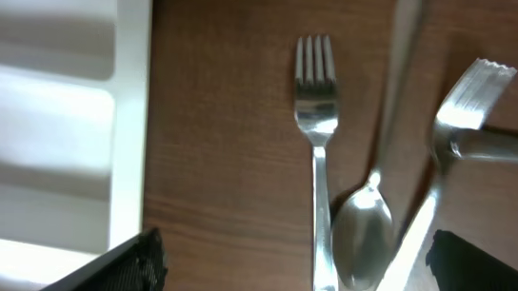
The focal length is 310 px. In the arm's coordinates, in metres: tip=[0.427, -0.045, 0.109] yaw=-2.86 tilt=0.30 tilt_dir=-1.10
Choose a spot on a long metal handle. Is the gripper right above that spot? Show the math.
Long metal handle: pixel (478, 145)
Going straight down, the gripper lands at: (307, 159)
Error right in the picture ≈ 0.111 m
Error up in the picture ≈ 0.013 m
Picture right, in the arm's axes = (cos(yaw), sin(yaw)) = (cos(-2.86), sin(-2.86)) = (-0.961, -0.278)
Picture up, in the arm's axes = (-sin(yaw), cos(yaw)) = (0.278, -0.961)
Move = error right · picture right + error up · picture up = 0.111 · (-0.961, -0.278) + 0.013 · (0.278, -0.961) = (-0.103, -0.043) m
Goal = tip + move = (0.427, -0.045) + (-0.103, -0.043) = (0.324, -0.088) m
Length of the move = √((-0.103)² + (-0.043)²) = 0.112 m
Lined up (within 0.02 m)? 0.112 ≥ 0.02, so no
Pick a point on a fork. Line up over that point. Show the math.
Fork: pixel (315, 101)
Going straight down, the gripper lands at: (307, 159)
Error right in the picture ≈ 0.004 m
Error up in the picture ≈ 0.040 m
Picture right, in the arm's axes = (cos(yaw), sin(yaw)) = (cos(-2.86), sin(-2.86)) = (-0.961, -0.278)
Picture up, in the arm's axes = (-sin(yaw), cos(yaw)) = (0.278, -0.961)
Move = error right · picture right + error up · picture up = 0.004 · (-0.961, -0.278) + 0.040 · (0.278, -0.961) = (0.007, -0.040) m
Goal = tip + move = (0.427, -0.045) + (0.007, -0.040) = (0.434, -0.085) m
Length of the move = √(0.007² + (-0.040)²) = 0.041 m
Lined up to begin with (within 0.02 m)? 0.041 ≥ 0.02, so no
